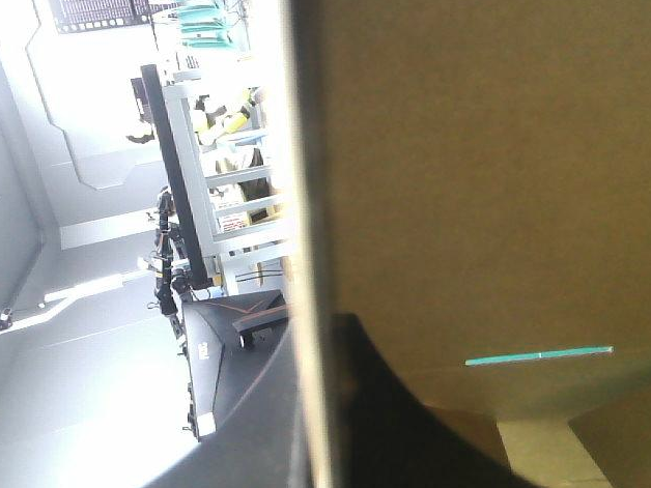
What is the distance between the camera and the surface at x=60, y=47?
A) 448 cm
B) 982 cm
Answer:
A) 448 cm
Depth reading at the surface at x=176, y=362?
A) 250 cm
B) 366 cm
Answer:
B) 366 cm
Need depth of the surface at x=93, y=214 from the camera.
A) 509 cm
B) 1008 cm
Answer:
A) 509 cm
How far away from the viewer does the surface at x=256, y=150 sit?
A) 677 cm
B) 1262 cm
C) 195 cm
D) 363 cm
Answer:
D) 363 cm
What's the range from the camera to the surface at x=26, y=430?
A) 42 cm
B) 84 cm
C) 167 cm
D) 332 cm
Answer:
D) 332 cm
